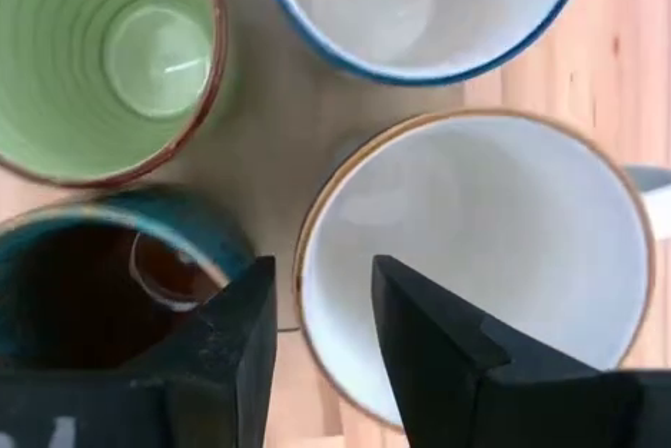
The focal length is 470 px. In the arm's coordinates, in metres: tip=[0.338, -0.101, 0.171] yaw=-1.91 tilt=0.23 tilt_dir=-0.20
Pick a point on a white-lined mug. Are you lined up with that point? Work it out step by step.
White-lined mug: at (418, 6)
Spot straight below the gripper: (314, 192)
Offset right in the picture ≈ 0.052 m
Offset up in the picture ≈ 0.096 m
Picture right, in the arm's axes = (cos(yaw), sin(yaw)) = (cos(-1.91), sin(-1.91)) = (-0.333, -0.943)
Picture up, in the arm's axes = (-sin(yaw), cos(yaw)) = (0.943, -0.333)
Move = offset right × picture right + offset up × picture up = 0.052 × (-0.333, -0.943) + 0.096 × (0.943, -0.333) = (0.073, -0.081) m
Target = tip + move = (0.338, -0.101) + (0.073, -0.081) = (0.411, -0.182) m
Distance to move = √(0.073² + (-0.081)²) = 0.109 m
Lined up (within 0.02 m)? 0.109 ≥ 0.02, so no
